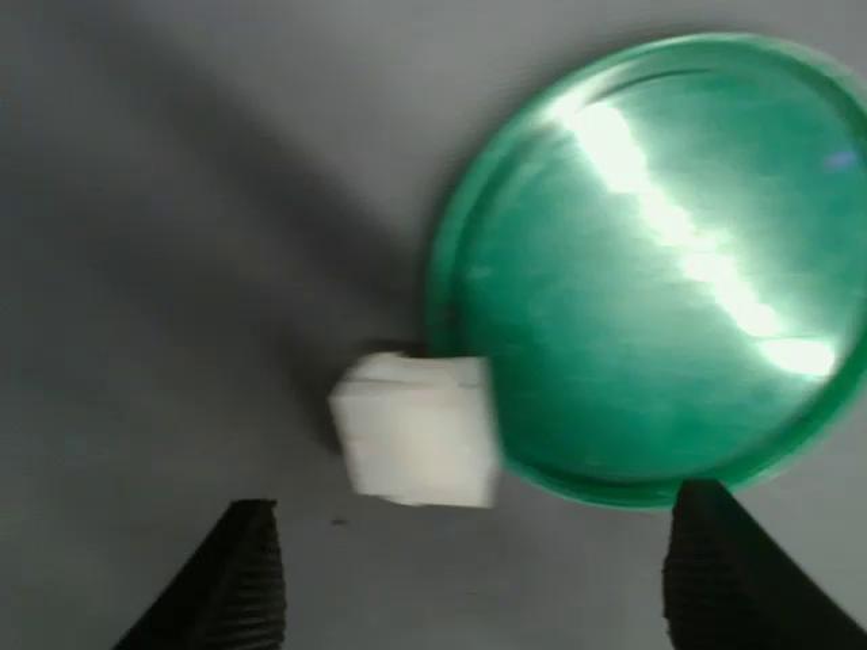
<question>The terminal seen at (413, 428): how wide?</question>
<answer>3.0cm.</answer>
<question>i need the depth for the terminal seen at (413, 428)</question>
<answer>14.3cm.</answer>
